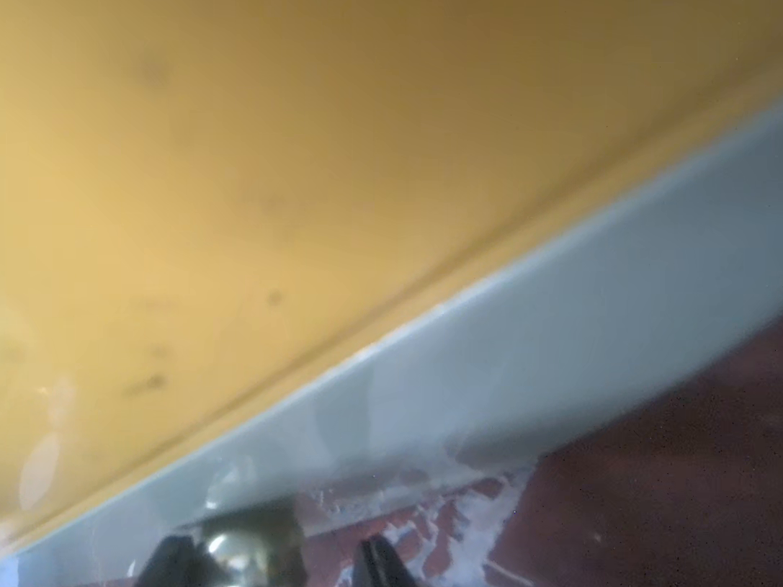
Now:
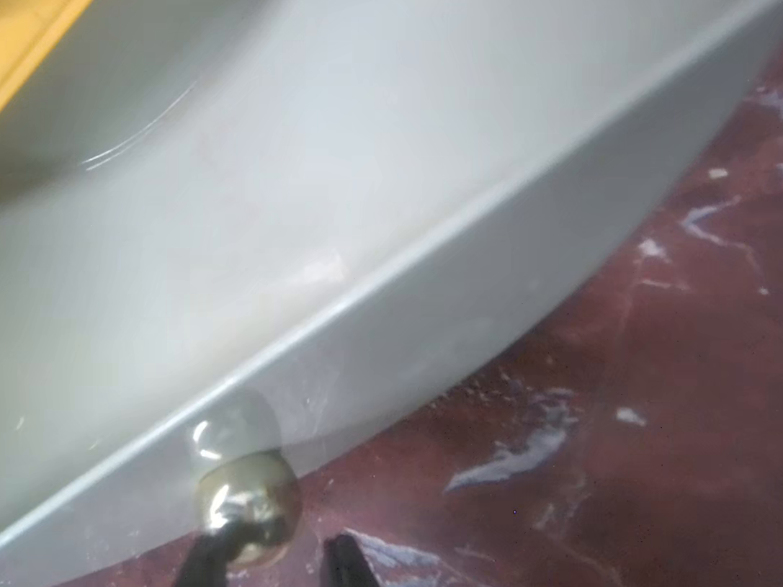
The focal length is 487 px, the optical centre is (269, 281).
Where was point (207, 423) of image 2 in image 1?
moved
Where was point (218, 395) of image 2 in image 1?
moved
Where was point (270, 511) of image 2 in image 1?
moved
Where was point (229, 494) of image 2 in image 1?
moved
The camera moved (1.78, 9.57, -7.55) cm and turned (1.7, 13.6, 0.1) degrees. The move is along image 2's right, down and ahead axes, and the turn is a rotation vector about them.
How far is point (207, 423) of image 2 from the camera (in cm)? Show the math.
In image 1: it moved, so can't triangulate
Depth by eye: about 7.8 cm
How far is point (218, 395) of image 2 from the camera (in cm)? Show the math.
In image 1: it moved, so can't triangulate
Depth by eye: about 7.1 cm
